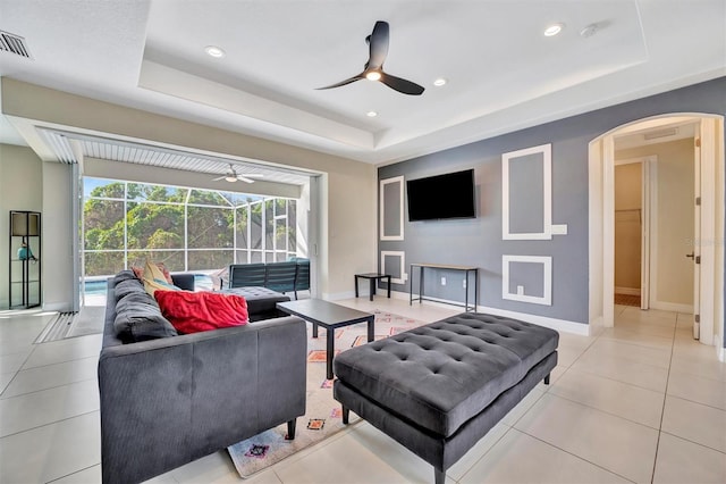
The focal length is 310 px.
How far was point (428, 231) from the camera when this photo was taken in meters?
5.46

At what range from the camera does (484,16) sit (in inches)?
99.0

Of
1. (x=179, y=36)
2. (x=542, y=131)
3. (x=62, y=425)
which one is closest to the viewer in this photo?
(x=62, y=425)

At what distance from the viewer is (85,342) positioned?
3.44 meters

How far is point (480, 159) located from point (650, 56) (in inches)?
87.1

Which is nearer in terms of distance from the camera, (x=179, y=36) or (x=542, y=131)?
(x=179, y=36)

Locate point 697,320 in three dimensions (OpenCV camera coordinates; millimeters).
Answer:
(3737, 882, 3453)

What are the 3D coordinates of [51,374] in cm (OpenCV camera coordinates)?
(-266, 113, 263)

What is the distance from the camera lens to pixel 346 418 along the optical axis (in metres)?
1.93

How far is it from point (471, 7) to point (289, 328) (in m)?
2.73

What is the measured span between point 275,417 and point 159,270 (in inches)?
94.6

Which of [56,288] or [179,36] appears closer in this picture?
[179,36]

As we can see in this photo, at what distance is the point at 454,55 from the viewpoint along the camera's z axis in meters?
3.07

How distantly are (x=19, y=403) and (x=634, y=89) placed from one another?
19.3 ft

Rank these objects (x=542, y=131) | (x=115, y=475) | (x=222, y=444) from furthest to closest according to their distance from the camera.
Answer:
(x=542, y=131), (x=222, y=444), (x=115, y=475)

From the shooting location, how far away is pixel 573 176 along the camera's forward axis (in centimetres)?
378

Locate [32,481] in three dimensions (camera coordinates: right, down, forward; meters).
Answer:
(-1.58, 1.14, 1.47)

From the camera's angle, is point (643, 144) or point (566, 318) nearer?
point (566, 318)

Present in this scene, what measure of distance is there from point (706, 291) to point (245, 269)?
5853 millimetres

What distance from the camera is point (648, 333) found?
12.0 feet

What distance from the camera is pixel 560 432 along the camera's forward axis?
1.84 metres

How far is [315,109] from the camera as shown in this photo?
14.3 ft

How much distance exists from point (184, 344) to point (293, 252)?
7754mm
